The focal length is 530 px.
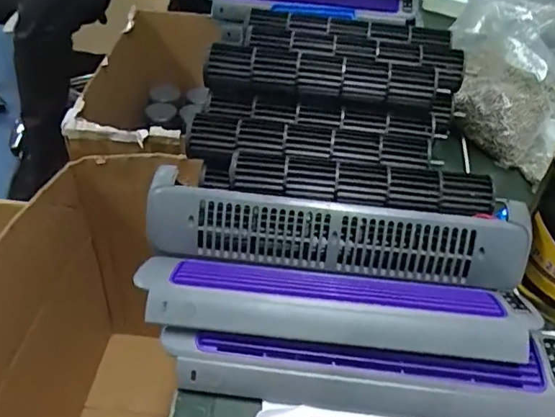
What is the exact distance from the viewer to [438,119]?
0.52m

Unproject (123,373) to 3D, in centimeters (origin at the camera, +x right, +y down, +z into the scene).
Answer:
(-28.9, 30.9, 99.5)

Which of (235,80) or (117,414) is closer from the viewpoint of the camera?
(235,80)

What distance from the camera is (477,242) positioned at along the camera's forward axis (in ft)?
1.35

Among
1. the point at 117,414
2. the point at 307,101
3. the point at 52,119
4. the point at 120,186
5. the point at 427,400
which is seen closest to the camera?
the point at 427,400

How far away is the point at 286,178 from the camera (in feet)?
1.45

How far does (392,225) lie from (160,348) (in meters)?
0.73

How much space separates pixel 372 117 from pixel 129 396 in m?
0.73

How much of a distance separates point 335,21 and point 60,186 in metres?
0.47

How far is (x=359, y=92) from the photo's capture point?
19.57 inches

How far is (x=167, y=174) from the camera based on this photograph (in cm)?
42.3

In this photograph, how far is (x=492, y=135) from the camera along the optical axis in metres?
0.58

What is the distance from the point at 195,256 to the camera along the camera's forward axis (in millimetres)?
431

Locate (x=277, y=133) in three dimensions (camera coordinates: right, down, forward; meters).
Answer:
(0.000, -0.067, 0.475)

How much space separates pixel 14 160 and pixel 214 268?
1.16m

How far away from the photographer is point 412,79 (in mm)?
500

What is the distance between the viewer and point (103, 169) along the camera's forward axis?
0.81m

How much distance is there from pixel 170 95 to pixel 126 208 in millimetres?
452

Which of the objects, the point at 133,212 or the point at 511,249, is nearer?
the point at 511,249

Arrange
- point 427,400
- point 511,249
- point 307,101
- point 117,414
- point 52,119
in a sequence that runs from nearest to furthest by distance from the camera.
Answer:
1. point 427,400
2. point 511,249
3. point 307,101
4. point 117,414
5. point 52,119

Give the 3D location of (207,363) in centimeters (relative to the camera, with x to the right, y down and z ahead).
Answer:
(-4.9, 10.9, 37.4)

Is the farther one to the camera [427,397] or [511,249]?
[511,249]

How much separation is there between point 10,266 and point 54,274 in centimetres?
6.5
